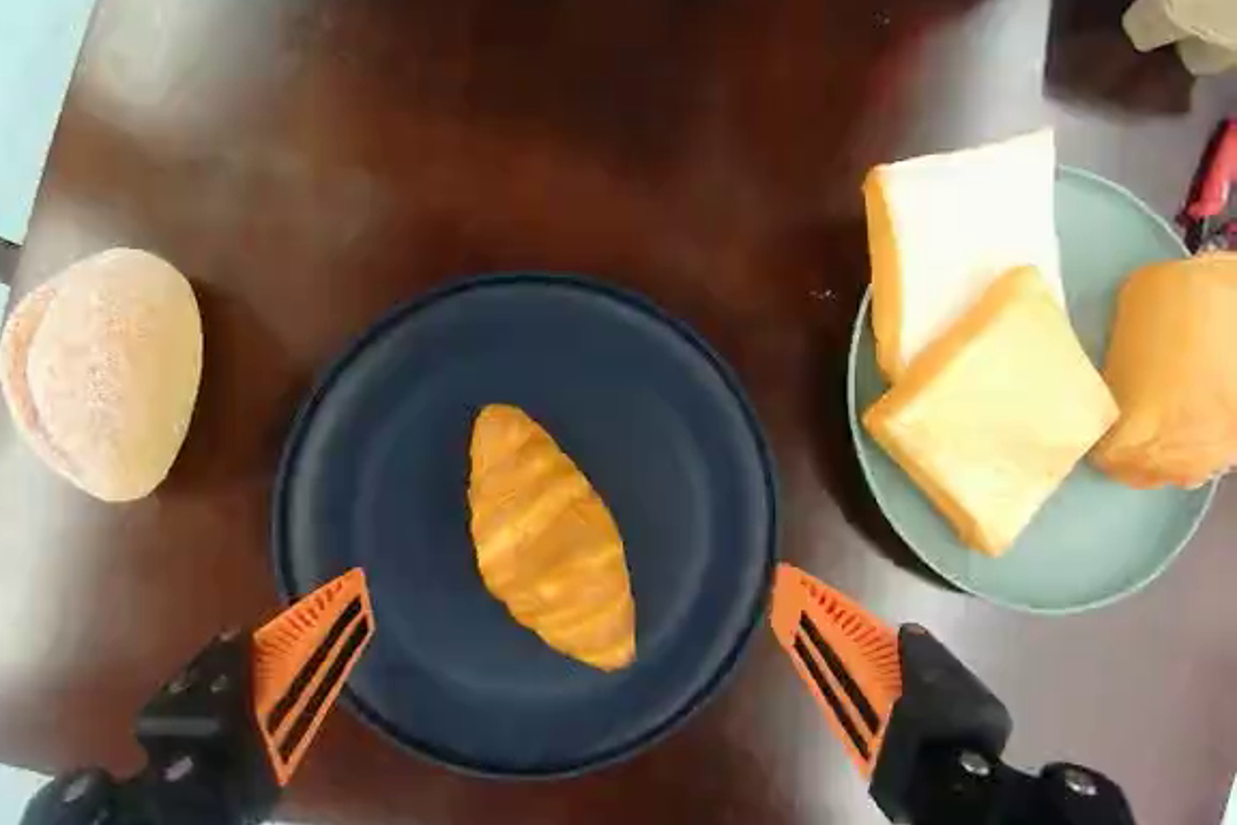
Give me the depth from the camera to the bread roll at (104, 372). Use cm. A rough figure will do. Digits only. 21
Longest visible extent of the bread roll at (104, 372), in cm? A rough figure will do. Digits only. 11
